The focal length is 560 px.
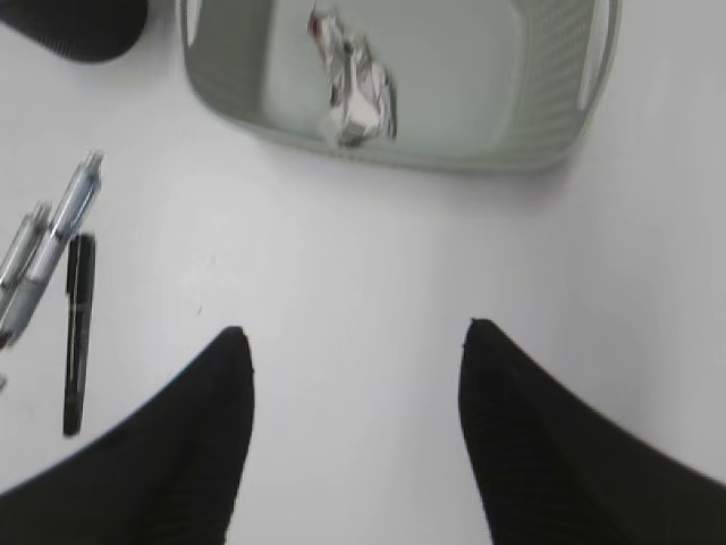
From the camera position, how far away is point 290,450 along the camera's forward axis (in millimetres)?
377

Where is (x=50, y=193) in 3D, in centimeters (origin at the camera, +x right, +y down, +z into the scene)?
(-20.4, -3.8, 36.3)

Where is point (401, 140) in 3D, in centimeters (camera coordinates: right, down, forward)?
(2.3, -7.1, 35.3)

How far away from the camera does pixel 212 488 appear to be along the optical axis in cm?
9.1

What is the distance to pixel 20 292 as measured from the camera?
1.202ft

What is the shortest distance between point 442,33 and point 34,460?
389 mm

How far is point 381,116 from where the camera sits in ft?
1.112

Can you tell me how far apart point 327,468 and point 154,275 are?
17.3 cm

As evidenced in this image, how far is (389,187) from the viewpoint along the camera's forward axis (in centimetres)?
36.6

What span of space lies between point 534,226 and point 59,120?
1.034 feet

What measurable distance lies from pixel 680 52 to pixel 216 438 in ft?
1.270

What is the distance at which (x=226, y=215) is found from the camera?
1.200 feet

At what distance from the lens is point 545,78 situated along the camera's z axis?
0.321 m

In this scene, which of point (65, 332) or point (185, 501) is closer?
point (185, 501)

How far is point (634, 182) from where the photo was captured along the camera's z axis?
14.48 inches

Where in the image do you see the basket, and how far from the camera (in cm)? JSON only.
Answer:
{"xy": [397, 152], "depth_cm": 33.3}

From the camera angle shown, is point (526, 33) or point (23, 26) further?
point (526, 33)
